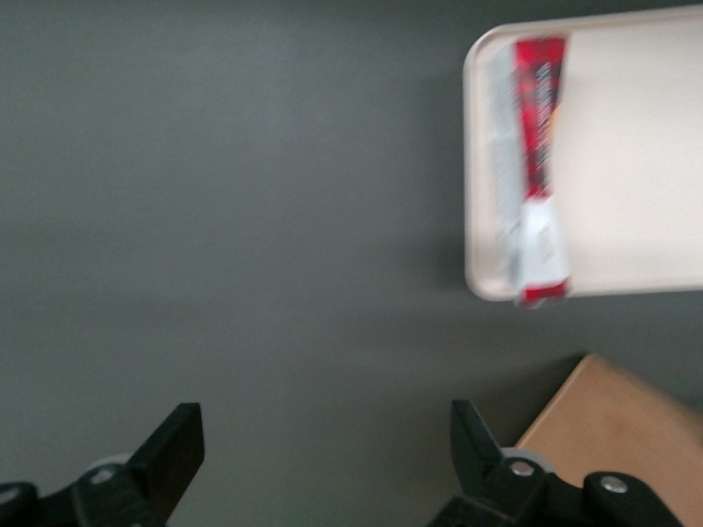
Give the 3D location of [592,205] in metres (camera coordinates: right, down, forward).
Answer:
(0.245, -0.065, 0.436)

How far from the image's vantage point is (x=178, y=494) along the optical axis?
130mm

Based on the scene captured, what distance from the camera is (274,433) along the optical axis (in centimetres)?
53.0

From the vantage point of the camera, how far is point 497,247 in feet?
1.481

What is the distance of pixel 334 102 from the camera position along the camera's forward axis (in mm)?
424

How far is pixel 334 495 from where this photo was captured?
551 millimetres

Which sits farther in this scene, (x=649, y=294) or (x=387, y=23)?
(x=649, y=294)

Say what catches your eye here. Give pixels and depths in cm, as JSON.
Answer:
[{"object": "box", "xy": [535, 176], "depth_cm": 33.5}]

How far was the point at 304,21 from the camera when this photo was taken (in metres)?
0.406

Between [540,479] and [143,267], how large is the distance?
18.78 inches

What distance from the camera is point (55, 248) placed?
47.9cm

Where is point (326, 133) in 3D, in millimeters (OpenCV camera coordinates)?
(-28, -138, 432)

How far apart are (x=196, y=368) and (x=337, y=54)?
1.264ft

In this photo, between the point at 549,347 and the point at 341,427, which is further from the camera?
the point at 341,427

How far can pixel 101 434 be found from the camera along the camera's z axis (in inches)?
21.41

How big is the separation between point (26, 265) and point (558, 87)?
1.872 feet

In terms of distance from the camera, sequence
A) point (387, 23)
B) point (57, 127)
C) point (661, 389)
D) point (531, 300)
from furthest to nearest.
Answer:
point (661, 389)
point (57, 127)
point (387, 23)
point (531, 300)

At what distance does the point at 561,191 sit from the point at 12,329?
0.647 m
